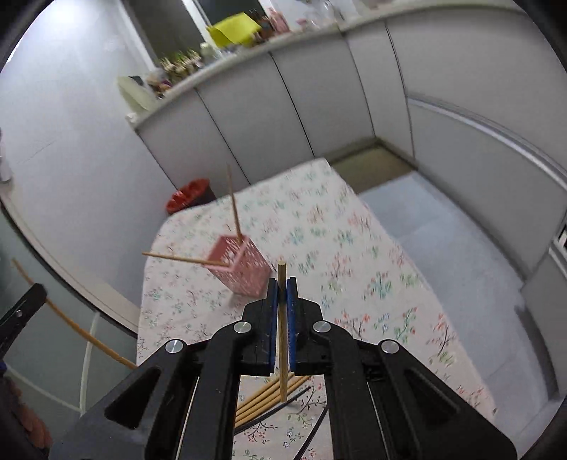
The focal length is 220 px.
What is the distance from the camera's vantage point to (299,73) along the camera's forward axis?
0.88 meters

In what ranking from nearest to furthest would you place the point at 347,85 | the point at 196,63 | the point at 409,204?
1. the point at 409,204
2. the point at 347,85
3. the point at 196,63

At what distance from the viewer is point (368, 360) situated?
0.214 ft

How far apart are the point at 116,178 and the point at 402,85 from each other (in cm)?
123.9

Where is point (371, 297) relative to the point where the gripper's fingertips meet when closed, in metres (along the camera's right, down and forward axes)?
(0.133, 0.065, 0.179)

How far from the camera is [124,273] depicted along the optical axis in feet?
1.99

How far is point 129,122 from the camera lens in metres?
0.85

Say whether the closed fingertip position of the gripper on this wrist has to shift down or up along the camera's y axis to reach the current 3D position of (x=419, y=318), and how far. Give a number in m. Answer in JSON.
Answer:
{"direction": "down", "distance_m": 0.086}

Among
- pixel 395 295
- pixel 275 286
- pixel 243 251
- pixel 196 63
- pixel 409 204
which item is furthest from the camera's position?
pixel 196 63

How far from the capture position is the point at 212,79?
32.81 inches

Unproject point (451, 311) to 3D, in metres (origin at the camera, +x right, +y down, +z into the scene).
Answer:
(0.489, 0.234, 0.468)

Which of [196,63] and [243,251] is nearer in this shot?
[243,251]

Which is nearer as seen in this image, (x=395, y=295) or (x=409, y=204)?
(x=395, y=295)

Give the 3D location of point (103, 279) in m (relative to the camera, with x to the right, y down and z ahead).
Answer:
(-0.569, 0.150, 0.499)

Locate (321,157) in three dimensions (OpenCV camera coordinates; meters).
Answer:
(0.219, -0.429, 1.216)

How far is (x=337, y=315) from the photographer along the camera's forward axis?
1.017 feet

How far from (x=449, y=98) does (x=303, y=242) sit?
65.9 cm

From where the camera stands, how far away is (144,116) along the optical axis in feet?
2.79

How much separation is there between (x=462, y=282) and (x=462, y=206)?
1.104 feet

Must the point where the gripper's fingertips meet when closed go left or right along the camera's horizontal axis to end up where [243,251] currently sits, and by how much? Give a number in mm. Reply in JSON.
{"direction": "left", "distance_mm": 68}

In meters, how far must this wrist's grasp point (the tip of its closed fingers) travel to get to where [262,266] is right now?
0.28

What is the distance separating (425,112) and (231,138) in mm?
927

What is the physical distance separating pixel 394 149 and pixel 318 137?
0.43 meters

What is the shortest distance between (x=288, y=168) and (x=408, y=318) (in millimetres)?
1099

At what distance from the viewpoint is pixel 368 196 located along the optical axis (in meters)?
0.95

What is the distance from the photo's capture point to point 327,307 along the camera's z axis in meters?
0.33

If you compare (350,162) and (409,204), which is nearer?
(409,204)
